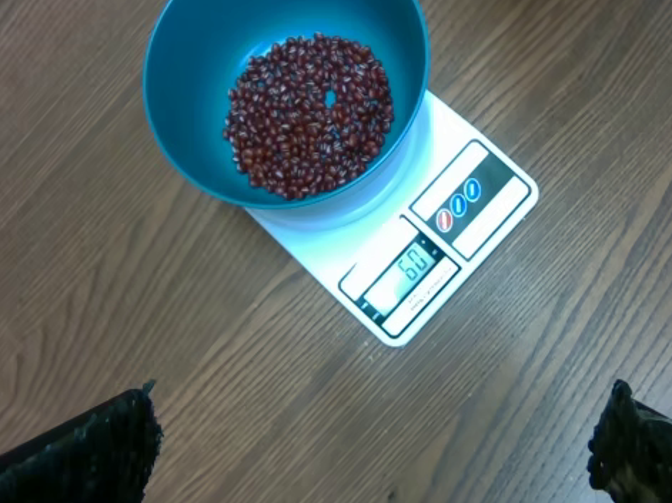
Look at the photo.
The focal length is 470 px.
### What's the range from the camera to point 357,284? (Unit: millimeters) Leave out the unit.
320

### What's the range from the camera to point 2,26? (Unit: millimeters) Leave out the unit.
453

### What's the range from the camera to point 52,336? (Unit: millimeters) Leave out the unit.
390

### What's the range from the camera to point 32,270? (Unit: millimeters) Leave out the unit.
404

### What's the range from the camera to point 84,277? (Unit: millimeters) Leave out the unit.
392

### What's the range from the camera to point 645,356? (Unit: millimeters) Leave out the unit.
288

